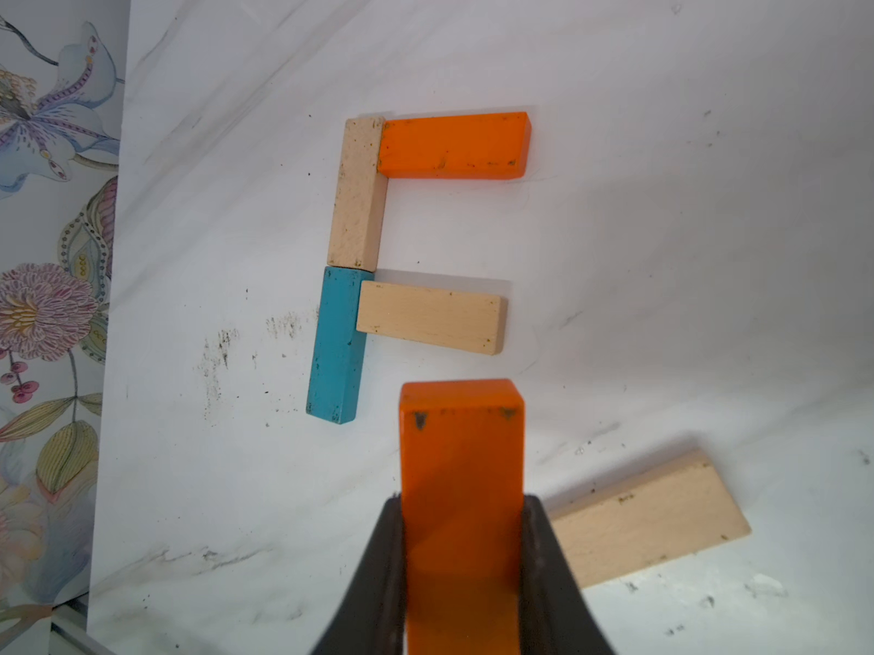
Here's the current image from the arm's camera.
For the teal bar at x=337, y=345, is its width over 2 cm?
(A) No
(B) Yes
(B)
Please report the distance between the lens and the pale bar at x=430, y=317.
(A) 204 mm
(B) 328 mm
(A)
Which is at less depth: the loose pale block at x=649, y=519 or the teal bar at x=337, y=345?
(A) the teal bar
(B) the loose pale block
(B)
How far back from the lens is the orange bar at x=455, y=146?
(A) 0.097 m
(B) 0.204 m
(B)
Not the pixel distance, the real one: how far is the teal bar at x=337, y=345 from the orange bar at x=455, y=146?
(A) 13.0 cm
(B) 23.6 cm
(A)
